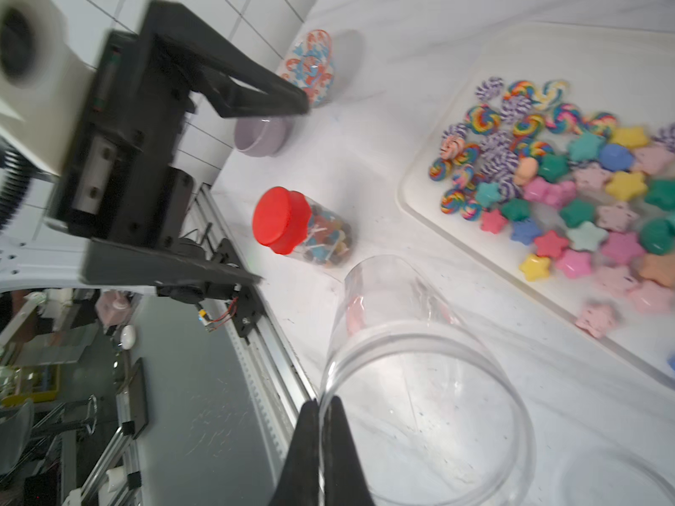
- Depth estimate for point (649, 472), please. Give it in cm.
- Somewhere near 21.3 centimetres.
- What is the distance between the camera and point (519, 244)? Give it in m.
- It's 0.282 metres away.
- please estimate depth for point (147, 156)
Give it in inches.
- Estimated at 5.9 inches.
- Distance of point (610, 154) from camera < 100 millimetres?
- no
